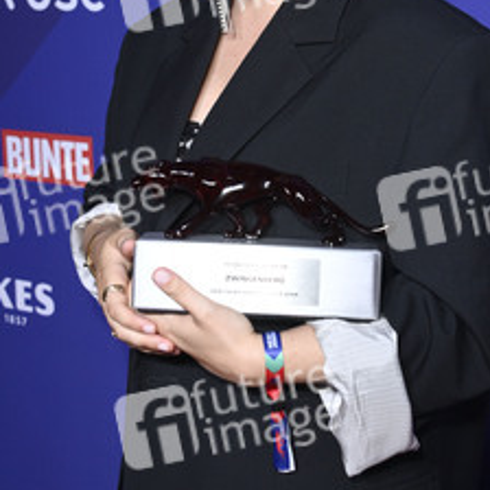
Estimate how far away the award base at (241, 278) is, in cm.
90.7
